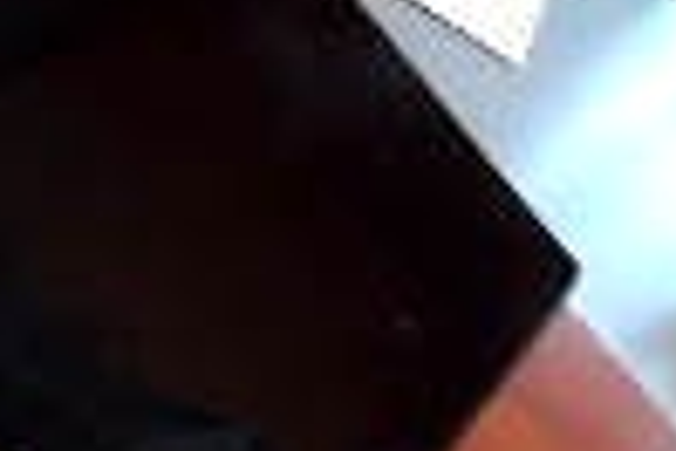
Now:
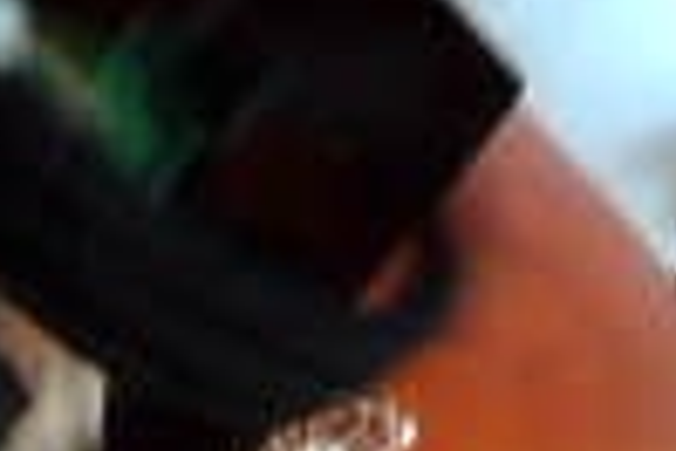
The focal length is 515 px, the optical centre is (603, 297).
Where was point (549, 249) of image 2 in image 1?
[584, 428]
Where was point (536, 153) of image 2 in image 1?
[569, 342]
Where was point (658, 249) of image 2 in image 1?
out of view
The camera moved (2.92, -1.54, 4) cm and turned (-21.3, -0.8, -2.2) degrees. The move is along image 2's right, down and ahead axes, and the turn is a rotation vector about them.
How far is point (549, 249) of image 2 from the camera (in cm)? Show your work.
In image 1: (584, 428)
Lens distortion: small
Without the rotation = (584, 428) rotated by (21.3, 0.8, 2.2) degrees = (590, 233)
Parallax in x = 590 - 549 = 41 px
Pixels from centre = 590 - 603 = -13 px
Depth = (focal length * move right - pixels from centre * move ahead) / parallax = (515 * 2.92 - (-13) * 4) / 41 = (1503.8 - (-52)) / 41 = 1555.8 / 41 = 37.9 cm
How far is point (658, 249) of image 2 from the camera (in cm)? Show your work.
In image 1: out of view, so can't triangulate
Depth: about 44.9 cm
